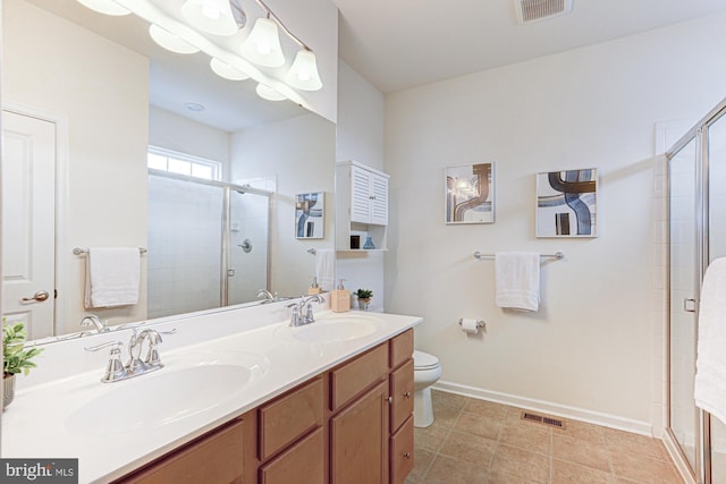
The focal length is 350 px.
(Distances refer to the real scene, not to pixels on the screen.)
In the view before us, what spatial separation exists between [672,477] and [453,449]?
1.10 metres

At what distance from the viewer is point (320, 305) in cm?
203

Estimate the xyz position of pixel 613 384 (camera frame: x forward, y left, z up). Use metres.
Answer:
(2.29, -1.63, -0.93)

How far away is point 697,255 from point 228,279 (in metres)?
2.29

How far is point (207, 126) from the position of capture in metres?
1.44

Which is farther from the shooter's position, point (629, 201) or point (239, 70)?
point (629, 201)

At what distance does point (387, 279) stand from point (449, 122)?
140 cm

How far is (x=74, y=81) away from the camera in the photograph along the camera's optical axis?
1050 millimetres

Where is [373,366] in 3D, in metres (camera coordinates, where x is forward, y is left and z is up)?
(1.47, -0.05, -0.52)

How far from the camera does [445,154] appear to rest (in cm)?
284

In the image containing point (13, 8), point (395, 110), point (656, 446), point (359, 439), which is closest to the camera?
point (13, 8)

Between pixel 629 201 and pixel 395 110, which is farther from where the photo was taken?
pixel 395 110

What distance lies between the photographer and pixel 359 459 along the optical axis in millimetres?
1357

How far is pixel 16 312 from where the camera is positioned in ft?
3.16

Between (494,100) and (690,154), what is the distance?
1.25m

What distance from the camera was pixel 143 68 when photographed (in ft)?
4.02

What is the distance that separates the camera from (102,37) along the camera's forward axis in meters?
1.11

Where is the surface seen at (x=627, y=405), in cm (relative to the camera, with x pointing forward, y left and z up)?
(225, -170, -105)

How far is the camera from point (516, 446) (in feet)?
6.83

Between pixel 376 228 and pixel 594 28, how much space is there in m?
1.93

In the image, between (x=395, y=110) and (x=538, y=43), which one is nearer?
(x=538, y=43)

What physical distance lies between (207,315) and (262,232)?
48cm

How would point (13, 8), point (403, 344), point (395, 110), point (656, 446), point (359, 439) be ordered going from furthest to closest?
1. point (395, 110)
2. point (656, 446)
3. point (403, 344)
4. point (359, 439)
5. point (13, 8)
